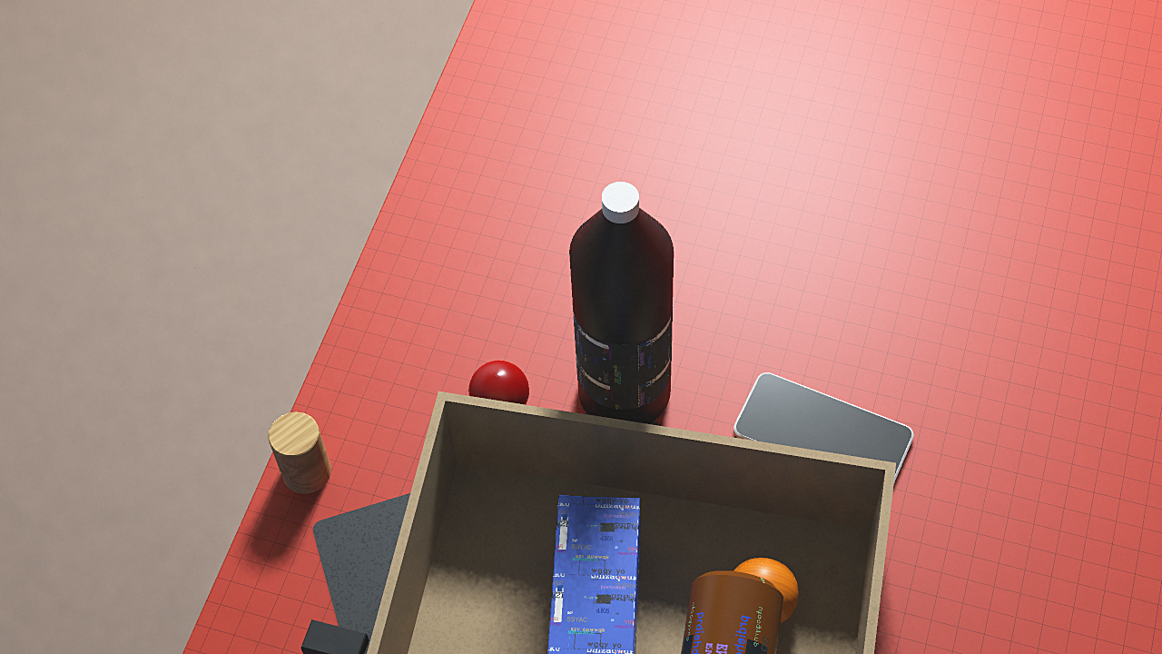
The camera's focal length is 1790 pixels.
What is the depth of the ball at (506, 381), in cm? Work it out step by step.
Real size: about 5.2 cm
Opposite edges: (472, 376), (528, 385)
Apparent size = sqrt((528 - 472)^2 + (385 - 376)^2) = 57 px
Distance = focal length * real size / apparent size = 1790 * 5.2 / 57 = 163.3 cm
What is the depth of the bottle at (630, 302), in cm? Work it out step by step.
Real size: about 8.4 cm
Opposite edges: (573, 302), (672, 302)
Apparent size = 672 - 573 = 99 px
Distance = focal length * real size / apparent size = 1790 * 8.4 / 99 = 151.9 cm
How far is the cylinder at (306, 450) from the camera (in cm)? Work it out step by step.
Real size: about 4.4 cm
Opposite edges: (276, 460), (323, 445)
Apparent size = sqrt((323 - 276)^2 + (460 - 445)^2) = 49 px
Distance = focal length * real size / apparent size = 1790 * 4.4 / 49 = 160.7 cm
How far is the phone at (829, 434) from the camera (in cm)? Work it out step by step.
Real size: about 15.5 cm
Opposite edges: (746, 402), (902, 462)
Apparent size = sqrt((902 - 746)^2 + (462 - 402)^2) = 167 px
Distance = focal length * real size / apparent size = 1790 * 15.5 / 167 = 166.1 cm
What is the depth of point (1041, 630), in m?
1.56
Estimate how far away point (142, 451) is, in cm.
272.8
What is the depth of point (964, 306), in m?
1.74
